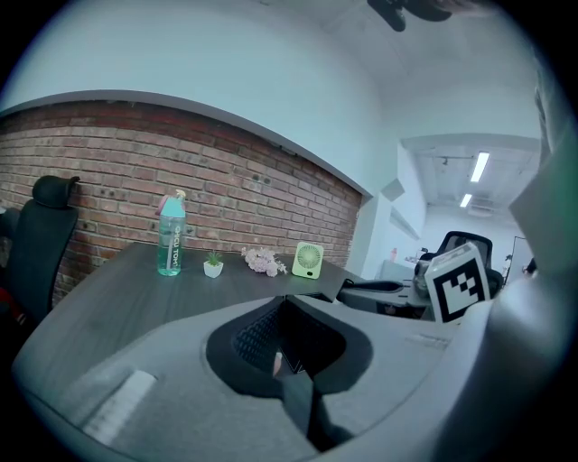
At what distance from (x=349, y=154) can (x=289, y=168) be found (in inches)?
19.81

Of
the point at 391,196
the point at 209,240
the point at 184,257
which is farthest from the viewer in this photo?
the point at 391,196

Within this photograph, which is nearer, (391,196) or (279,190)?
(279,190)

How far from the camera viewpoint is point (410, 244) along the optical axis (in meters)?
2.868

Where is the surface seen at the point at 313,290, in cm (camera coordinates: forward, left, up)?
(51.9, -10.3, -24.6)

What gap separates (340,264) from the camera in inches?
52.53

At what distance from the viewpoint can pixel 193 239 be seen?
0.617 m

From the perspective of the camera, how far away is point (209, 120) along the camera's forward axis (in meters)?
0.537

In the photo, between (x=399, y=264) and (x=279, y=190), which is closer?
(x=279, y=190)

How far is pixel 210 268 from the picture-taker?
426mm

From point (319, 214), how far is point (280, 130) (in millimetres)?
650

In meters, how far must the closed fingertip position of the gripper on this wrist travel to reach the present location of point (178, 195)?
0.445

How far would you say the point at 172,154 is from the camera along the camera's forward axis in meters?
0.490

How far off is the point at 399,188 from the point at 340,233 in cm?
83.0

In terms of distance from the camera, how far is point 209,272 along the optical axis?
0.427m

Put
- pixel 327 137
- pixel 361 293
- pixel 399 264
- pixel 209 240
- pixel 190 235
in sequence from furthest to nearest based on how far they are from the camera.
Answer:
pixel 399 264, pixel 327 137, pixel 209 240, pixel 190 235, pixel 361 293

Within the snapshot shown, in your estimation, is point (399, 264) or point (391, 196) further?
point (399, 264)

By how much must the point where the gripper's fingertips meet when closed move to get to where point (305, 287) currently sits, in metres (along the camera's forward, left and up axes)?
(0.420, -0.063, -0.184)

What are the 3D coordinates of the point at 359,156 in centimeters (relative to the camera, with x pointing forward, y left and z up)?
(100.6, -61.0, 62.4)

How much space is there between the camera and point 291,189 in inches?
34.52

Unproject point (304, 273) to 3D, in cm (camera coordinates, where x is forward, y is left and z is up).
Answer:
(63.4, -7.9, -21.4)

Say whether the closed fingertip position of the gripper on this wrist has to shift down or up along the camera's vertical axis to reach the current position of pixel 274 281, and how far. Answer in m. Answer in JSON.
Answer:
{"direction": "down", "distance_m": 0.157}

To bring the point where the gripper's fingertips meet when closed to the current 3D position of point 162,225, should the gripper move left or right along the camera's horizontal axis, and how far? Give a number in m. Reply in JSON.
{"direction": "left", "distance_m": 0.386}

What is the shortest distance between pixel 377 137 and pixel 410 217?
2.130 meters

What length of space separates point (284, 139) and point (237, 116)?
0.866ft

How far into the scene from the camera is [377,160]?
1.178m

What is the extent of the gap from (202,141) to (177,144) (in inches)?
5.02
